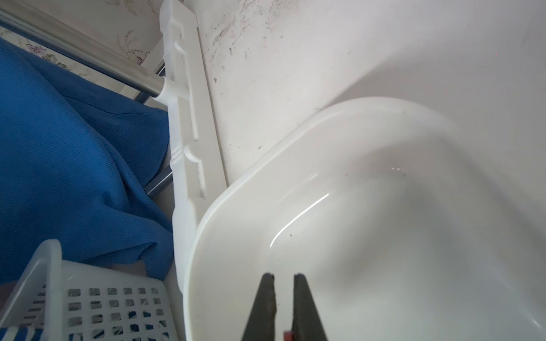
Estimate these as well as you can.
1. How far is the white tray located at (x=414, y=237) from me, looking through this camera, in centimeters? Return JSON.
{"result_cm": 13}
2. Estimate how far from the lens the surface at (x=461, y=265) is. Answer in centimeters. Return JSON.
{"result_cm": 11}
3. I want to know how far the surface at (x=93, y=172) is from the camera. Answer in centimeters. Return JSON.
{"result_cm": 24}
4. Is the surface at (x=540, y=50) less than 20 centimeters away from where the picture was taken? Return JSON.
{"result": true}
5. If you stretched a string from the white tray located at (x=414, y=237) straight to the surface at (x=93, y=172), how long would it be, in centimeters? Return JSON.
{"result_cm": 29}
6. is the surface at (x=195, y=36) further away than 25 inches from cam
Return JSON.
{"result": false}
